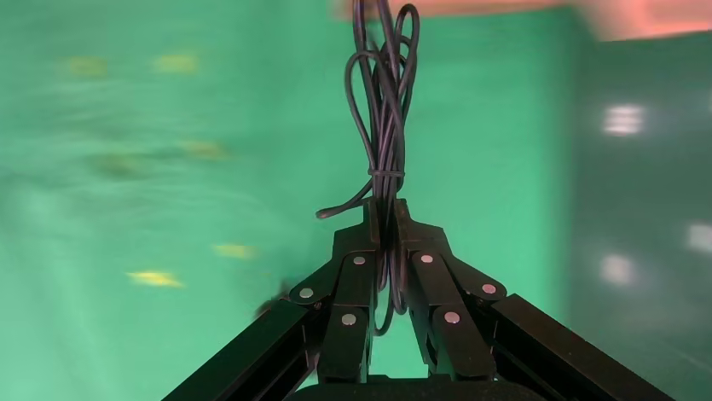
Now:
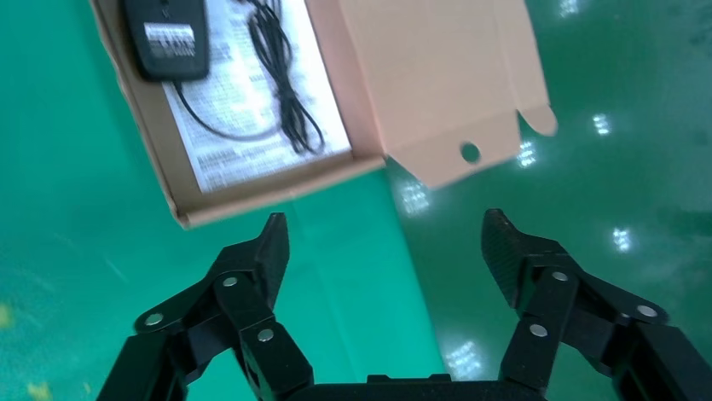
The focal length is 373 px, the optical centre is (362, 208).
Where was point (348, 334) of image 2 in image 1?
[487, 208]
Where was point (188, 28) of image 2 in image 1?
out of view
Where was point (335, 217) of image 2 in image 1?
[509, 75]
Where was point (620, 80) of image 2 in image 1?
out of view
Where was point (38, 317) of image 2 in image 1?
[219, 84]
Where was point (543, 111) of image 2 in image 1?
out of view
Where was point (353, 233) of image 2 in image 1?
[522, 99]
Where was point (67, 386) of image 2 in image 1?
[233, 164]
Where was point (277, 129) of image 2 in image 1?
out of view
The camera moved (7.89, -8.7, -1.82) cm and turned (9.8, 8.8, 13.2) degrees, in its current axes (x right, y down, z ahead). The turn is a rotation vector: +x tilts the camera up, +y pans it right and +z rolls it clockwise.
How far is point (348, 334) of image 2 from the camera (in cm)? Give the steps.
Match in image 1: (487, 208)
Lens distortion: small
Corrected for the turn = (487, 208) rotated by (-9.8, -8.8, -13.2) degrees = (431, 249)
Disparity in y = 249 − 334 = -85 px
Pixels from centre = 249 − 208 = 41 px
Depth = (focal length × move down − pixels from centre × move ahead) / disparity = (373 × (-8.7) − 41 × (-1.82)) / (-85) = (-3245.1 − (-74.62)) / (-85) = -3170.48 / (-85) = 37.3 cm
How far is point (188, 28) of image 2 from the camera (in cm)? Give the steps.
Match in image 1: out of view, so can't triangulate
Estimated depth ≈ 29.4 cm
